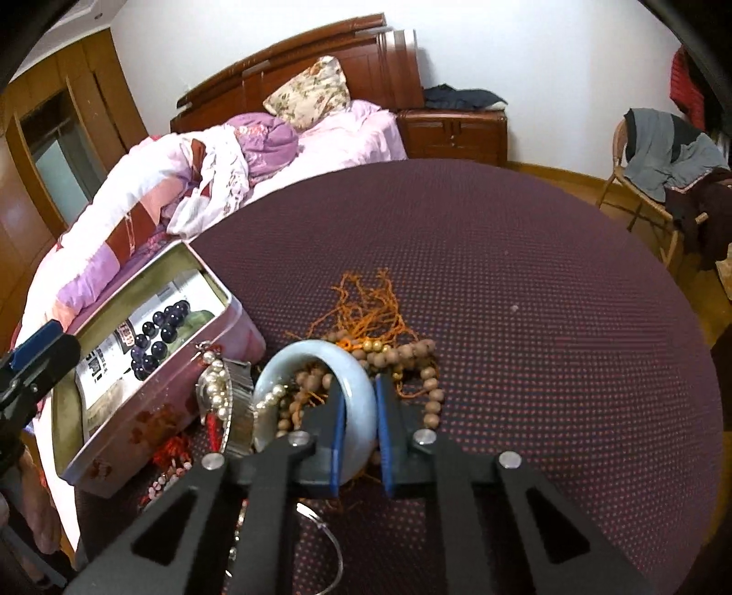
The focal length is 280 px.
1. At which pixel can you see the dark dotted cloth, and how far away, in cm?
(x=503, y=275), 17.9 cm
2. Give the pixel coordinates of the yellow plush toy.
not in this picture
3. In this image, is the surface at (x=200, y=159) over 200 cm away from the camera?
no
